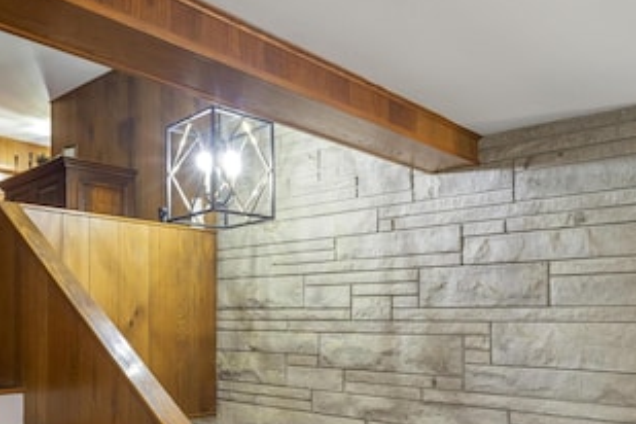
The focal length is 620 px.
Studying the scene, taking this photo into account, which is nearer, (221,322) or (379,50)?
(379,50)

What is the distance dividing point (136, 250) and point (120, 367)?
154cm

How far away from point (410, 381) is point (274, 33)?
1877 mm

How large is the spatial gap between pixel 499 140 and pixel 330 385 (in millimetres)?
1512

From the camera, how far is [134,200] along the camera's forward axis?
14.6 feet

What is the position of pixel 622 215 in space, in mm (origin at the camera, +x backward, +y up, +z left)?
(-2742, -34, -1208)

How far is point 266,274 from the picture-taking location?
12.3ft

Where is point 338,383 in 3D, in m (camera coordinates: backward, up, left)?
(-3.36, -0.95, -0.10)

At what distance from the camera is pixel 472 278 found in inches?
119

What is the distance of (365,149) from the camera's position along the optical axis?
2790 millimetres

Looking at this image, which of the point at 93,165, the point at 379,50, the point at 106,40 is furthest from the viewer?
the point at 93,165

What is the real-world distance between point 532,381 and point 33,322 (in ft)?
7.14

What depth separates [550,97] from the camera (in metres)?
2.71

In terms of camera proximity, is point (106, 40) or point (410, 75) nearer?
point (106, 40)

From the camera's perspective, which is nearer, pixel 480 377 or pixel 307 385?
pixel 480 377

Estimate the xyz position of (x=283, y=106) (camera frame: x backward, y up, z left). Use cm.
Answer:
(-222, 36, 14)

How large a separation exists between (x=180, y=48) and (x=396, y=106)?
111 centimetres

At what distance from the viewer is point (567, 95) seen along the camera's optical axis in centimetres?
270

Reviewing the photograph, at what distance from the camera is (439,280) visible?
3.12 m

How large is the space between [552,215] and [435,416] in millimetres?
1073

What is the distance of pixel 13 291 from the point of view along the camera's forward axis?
260cm

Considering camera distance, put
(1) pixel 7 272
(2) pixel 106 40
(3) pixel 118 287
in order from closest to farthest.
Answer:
(2) pixel 106 40 → (1) pixel 7 272 → (3) pixel 118 287

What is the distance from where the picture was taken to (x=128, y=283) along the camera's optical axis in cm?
340
